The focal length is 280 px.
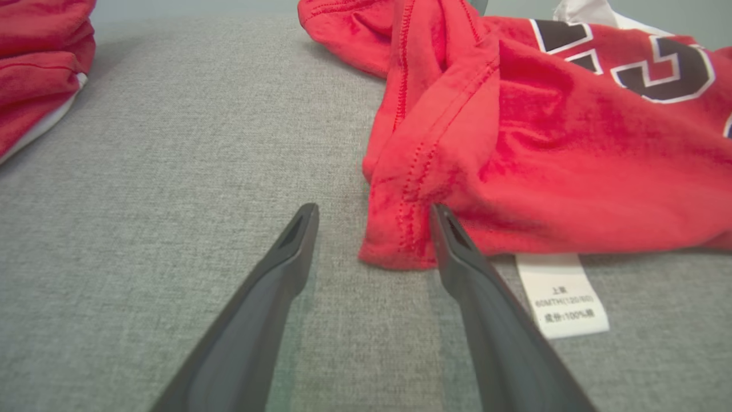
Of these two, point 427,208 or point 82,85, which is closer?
point 427,208

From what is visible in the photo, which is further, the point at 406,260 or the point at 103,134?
the point at 103,134

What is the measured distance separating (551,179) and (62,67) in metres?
0.26

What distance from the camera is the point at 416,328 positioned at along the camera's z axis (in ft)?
0.30

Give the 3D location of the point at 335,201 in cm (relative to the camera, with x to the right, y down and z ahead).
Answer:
(-1.3, 0.1, 11.9)

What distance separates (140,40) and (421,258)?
0.27 m

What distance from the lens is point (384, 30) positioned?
0.595 ft

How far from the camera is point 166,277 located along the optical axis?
0.10 meters

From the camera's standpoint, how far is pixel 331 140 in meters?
0.14

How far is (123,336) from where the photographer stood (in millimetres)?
87

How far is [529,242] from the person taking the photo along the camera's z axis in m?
0.10

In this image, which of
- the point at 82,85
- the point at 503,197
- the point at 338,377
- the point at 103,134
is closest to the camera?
the point at 338,377

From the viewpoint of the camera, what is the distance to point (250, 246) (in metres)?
0.11

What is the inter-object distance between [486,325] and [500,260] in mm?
45

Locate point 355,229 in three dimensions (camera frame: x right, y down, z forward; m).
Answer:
(-0.004, 0.012, 0.111)

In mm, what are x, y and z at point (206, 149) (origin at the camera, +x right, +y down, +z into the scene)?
(-77, -24, 135)

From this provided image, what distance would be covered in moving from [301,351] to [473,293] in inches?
2.15

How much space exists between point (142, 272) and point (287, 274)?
0.205 feet

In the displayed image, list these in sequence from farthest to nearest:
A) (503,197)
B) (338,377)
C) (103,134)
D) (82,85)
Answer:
(82,85)
(103,134)
(503,197)
(338,377)

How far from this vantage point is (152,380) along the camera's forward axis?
81mm

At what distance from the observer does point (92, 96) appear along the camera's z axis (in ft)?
0.54

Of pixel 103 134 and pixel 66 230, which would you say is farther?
pixel 103 134

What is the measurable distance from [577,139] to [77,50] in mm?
300
